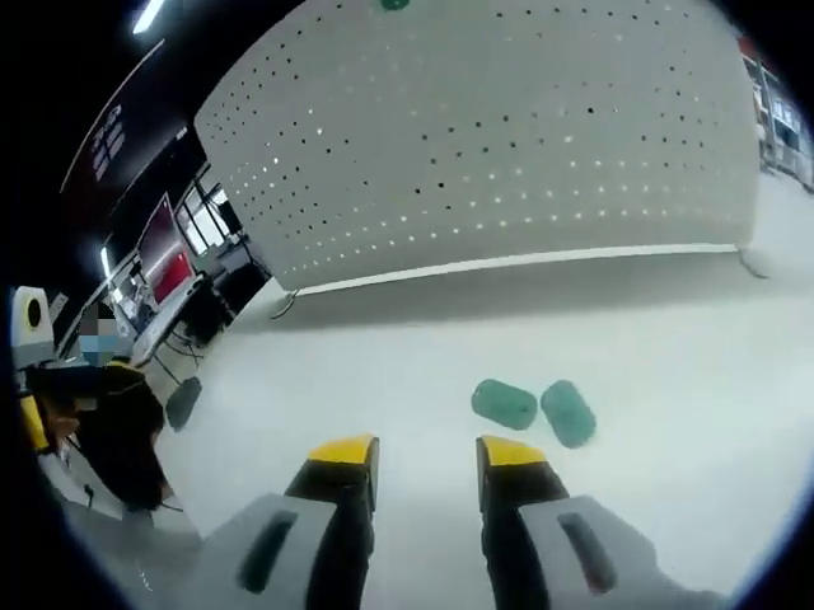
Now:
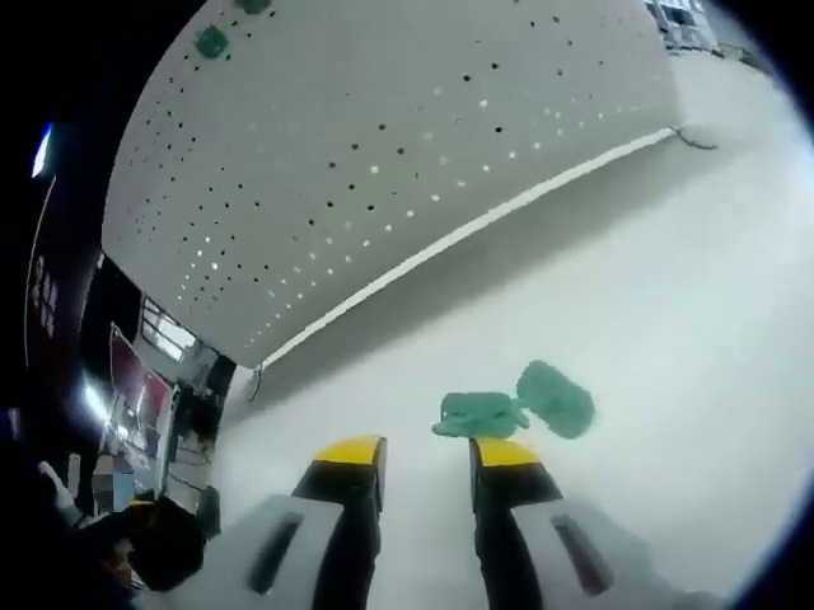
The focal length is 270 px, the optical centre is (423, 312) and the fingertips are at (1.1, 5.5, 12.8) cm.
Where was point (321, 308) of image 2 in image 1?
[372, 268]
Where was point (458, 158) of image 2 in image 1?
[532, 195]
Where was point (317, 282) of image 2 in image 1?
[377, 247]
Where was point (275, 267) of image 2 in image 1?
[345, 219]
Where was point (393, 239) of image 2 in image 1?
[456, 241]
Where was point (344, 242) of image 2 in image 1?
[413, 224]
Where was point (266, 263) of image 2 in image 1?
[339, 213]
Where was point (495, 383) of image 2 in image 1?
[523, 386]
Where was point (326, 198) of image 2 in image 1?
[413, 182]
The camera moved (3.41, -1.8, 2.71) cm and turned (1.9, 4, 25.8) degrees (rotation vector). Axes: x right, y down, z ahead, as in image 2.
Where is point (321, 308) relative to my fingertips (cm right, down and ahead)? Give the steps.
Same point in image 1: (372, 268)
Lens distortion: too large to triangulate
Depth by eye ≈ 29.7 cm
Right of the camera ≈ -11.9 cm
Down from the camera ≈ -0.5 cm
Offset = (right, down, depth) − fingertips = (-11.9, -0.5, 29.7) − (1.1, 5.5, 12.8) = (-13.0, -6.0, 16.9) cm
If I closed now, would that point be between the fingertips? no
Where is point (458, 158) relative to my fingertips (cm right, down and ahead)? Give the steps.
Same point in image 1: (532, 195)
Lens distortion: too large to triangulate
Depth by eye ≈ 19.3 cm
Right of the camera ≈ 2.9 cm
Down from the camera ≈ -12.6 cm
Offset = (right, down, depth) − fingertips = (2.9, -12.6, 19.3) − (1.1, 5.5, 12.8) = (1.8, -18.1, 6.5) cm
If I closed now, would that point be between the fingertips? no
